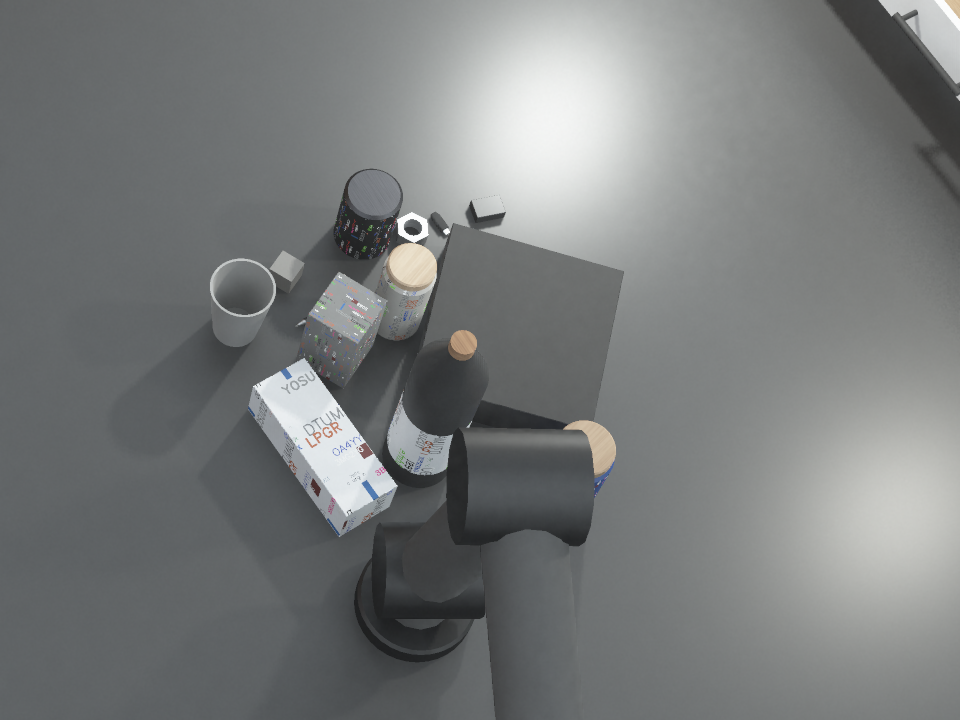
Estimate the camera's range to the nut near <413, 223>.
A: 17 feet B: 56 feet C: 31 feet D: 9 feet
D
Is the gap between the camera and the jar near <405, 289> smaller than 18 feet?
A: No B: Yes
B
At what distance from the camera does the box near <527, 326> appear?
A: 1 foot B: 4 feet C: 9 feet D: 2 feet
C
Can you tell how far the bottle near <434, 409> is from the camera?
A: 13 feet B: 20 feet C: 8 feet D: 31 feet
C
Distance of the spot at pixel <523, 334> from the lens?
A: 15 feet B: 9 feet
B
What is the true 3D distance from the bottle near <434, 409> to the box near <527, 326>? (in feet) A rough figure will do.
1 foot
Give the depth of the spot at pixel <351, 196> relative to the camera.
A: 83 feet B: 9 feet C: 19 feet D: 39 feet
B
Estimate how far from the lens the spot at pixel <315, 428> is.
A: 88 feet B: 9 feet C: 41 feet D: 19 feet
B
